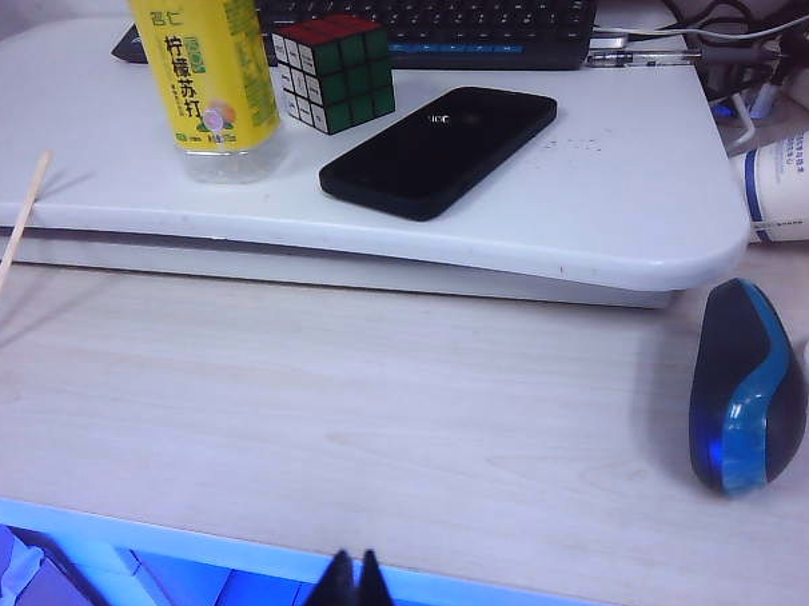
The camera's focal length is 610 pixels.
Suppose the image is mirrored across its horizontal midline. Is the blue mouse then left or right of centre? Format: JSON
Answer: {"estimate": "right"}
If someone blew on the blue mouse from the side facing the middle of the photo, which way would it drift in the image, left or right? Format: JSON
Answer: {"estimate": "right"}
